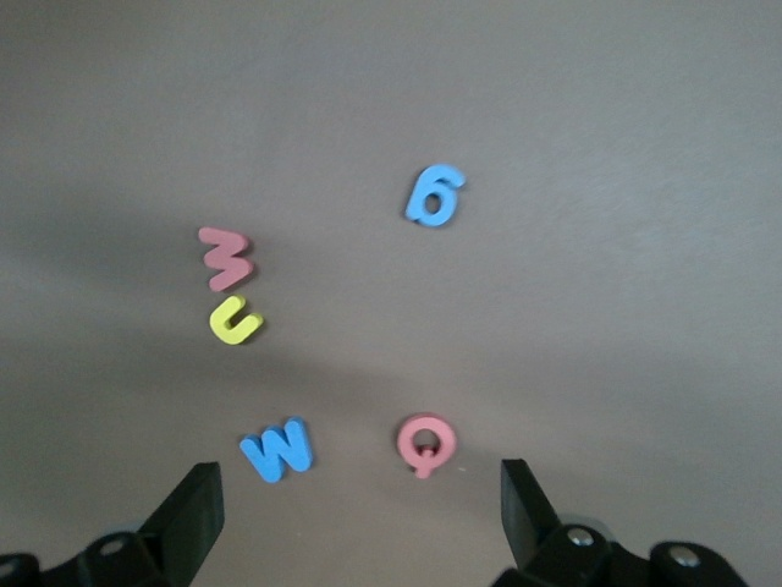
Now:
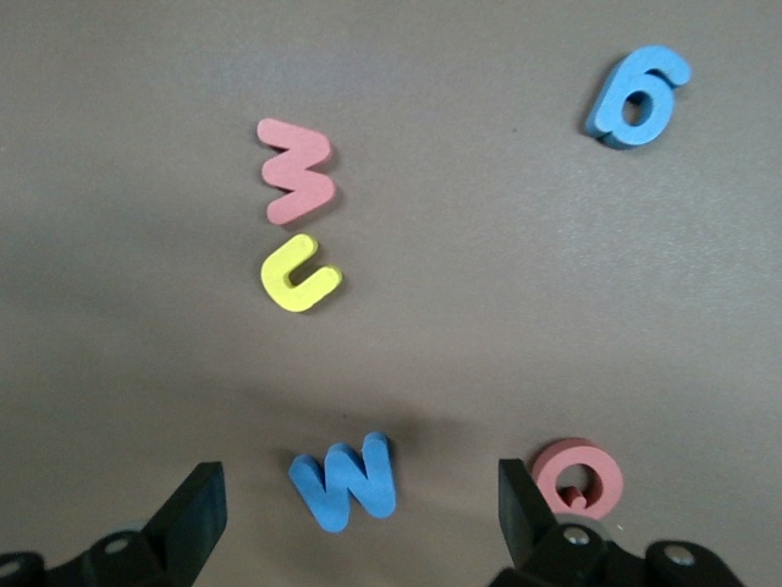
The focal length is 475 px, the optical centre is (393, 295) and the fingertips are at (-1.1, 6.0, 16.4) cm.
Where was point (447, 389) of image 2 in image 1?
[338, 385]
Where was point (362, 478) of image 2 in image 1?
[287, 447]
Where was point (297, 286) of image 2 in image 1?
[233, 328]
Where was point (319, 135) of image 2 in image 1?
[237, 235]
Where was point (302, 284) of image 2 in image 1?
[236, 326]
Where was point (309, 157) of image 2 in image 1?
[233, 248]
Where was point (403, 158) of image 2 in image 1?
[295, 242]
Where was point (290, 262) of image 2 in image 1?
[228, 313]
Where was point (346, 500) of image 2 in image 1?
[278, 462]
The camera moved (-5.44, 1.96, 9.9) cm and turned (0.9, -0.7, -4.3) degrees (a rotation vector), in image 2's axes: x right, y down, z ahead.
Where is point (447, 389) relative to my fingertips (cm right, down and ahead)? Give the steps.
Match in image 1: (338, 385)
Lens distortion: small
With the camera's turn undone = (338, 385) rotated by (-0.9, 0.7, 4.3) degrees = (337, 388)
Shift in x = 337 - 447 = -110 px
Pixels from centre = 337 - 393 = -56 px
Depth = (focal length * move right - pixels from centre * move ahead) / shift = (475 * (-5.44) - (-56) * 9.9) / (-110) = (-2584 - (-554.4)) / (-110) = -2029.6 / (-110) = 18.5 cm
Right of the camera = (x - centre x) * depth / focal length = (447 - 393) * 18.5 / 475 = 2.1 cm
Down from the camera = (y - centre y) * depth / focal length = (389 - 295) * 18.5 / 475 = 3.7 cm
From the fingertips = (right, down, depth) - fingertips = (2.1, 3.7, 18.5) - (-1.1, 6.0, 16.4) = (3.2, -2.3, 2.1) cm
Would closing now pinch that exact spot? no
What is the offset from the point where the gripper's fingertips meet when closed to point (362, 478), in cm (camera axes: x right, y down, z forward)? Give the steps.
Match in image 1: (287, 447)
Lens distortion: small
With the camera's turn undone = (287, 447) rotated by (-0.9, 0.7, 4.3) degrees = (281, 447)
Shift in x = 281 - 362 = -81 px
Pixels from centre = 281 - 393 = -112 px
Depth = (focal length * move right - pixels from centre * move ahead) / shift = (475 * (-5.44) - (-112) * 9.9) / (-81) = (-2584 - (-1108.8)) / (-81) = -1475.2 / (-81) = 18.2 cm
Right of the camera = (x - centre x) * depth / focal length = (362 - 393) * 18.2 / 475 = -1.2 cm
Down from the camera = (y - centre y) * depth / focal length = (478 - 295) * 18.2 / 475 = 7.0 cm
From the fingertips = (right, down, depth) - fingertips = (-1.2, 7.0, 18.2) - (-1.1, 6.0, 16.4) = (-0.1, 1.0, 1.8) cm
Would closing now pinch that exact spot? no
